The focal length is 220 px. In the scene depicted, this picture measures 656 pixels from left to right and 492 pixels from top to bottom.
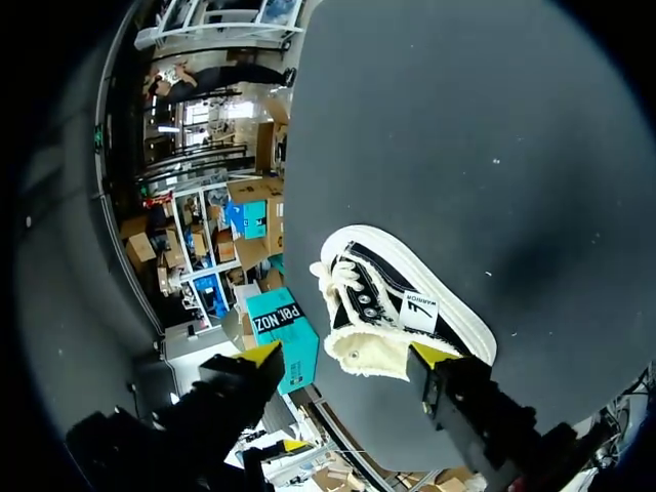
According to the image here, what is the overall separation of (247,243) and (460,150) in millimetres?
1857

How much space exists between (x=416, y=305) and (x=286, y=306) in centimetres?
49.9

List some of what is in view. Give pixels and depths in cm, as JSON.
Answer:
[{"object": "teal shoebox", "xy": [284, 332], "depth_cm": 54.1}]

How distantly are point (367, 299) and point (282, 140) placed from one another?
1818mm

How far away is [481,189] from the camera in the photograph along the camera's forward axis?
14.9cm

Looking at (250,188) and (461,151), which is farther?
(250,188)

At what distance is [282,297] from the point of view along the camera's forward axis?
0.641m

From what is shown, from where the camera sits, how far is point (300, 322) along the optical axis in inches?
22.87

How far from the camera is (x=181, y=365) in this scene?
264.8cm

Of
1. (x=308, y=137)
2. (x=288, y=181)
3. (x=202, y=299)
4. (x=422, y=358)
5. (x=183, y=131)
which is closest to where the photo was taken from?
(x=422, y=358)

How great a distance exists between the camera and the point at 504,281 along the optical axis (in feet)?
0.489

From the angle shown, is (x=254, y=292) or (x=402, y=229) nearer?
(x=402, y=229)

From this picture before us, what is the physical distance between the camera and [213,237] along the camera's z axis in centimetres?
254.3

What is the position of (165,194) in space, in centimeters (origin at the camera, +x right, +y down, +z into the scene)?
(-202.9, -77.8, 175.9)

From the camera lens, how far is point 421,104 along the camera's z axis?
166mm

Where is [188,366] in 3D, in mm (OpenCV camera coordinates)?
(-2657, 1798, 2678)

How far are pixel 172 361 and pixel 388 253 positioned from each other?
13.425ft

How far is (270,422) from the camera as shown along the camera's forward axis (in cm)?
218.6
